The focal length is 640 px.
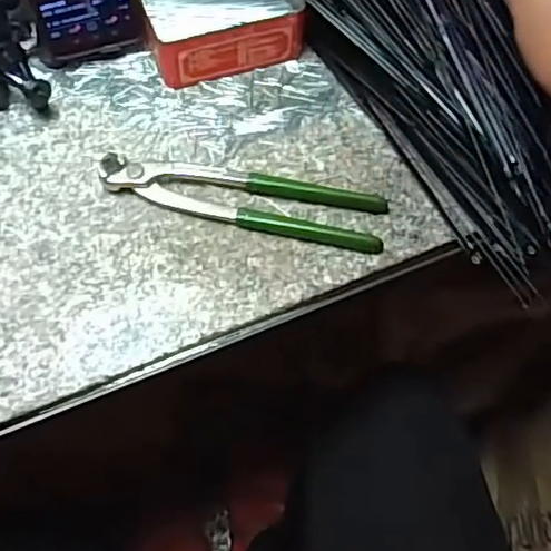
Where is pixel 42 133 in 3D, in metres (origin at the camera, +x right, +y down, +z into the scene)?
(-0.178, -0.111, 0.474)

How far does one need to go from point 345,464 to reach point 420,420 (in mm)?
81

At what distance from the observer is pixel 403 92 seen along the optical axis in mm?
471

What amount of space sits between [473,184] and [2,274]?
1.089 ft

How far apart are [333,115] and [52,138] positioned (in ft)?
0.709

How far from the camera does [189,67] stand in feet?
1.570

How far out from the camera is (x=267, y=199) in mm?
459

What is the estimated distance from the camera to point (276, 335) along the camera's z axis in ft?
3.415

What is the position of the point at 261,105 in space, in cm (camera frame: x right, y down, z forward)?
(-1.2, -13.6, 49.4)

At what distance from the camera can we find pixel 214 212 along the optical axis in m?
0.450

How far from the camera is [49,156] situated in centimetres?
46.7

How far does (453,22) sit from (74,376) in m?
0.355

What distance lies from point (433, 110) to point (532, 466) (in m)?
0.563

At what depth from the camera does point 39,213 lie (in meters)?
0.448

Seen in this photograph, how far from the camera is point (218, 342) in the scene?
1.382 feet

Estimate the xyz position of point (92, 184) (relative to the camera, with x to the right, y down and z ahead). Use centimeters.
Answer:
(-13.3, -6.9, 45.9)

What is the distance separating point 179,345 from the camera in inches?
16.35

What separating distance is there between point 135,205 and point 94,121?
0.084 meters
